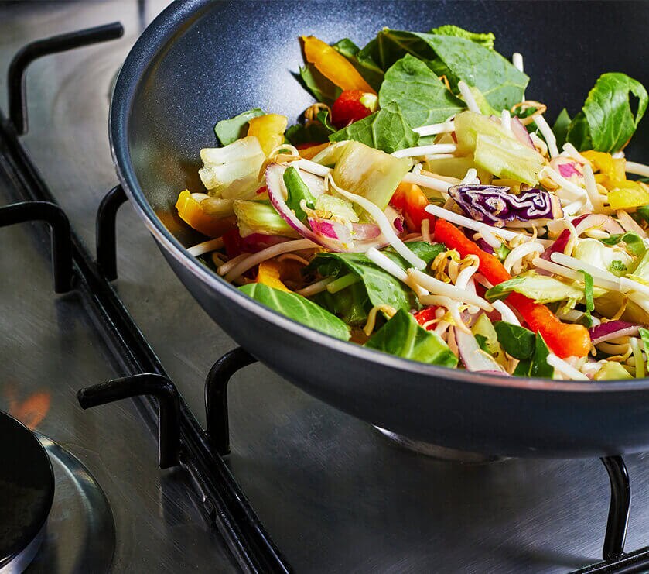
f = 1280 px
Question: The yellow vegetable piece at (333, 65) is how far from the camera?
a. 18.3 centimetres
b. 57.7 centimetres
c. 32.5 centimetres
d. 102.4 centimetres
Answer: b. 57.7 centimetres

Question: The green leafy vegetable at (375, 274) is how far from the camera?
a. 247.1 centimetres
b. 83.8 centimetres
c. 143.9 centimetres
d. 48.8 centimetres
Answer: d. 48.8 centimetres

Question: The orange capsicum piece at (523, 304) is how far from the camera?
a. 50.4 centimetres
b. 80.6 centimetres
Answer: a. 50.4 centimetres

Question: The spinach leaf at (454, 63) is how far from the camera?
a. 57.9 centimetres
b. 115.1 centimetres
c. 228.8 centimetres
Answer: a. 57.9 centimetres

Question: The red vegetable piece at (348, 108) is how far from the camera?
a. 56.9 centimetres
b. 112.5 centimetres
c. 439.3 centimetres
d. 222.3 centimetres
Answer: a. 56.9 centimetres

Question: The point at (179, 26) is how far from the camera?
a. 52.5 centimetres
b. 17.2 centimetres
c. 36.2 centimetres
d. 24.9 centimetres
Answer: a. 52.5 centimetres

